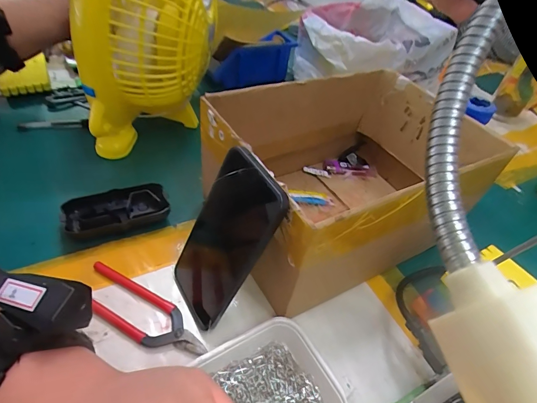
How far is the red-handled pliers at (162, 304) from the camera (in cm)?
32.1
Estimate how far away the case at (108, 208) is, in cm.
39.3
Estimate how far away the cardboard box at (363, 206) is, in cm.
38.3
